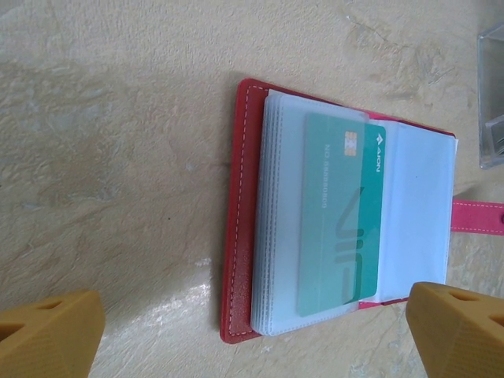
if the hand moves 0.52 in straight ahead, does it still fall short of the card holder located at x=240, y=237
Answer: Yes
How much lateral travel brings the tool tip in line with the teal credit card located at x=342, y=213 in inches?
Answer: Right by 1.6 in
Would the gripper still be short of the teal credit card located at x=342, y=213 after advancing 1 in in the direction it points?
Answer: Yes
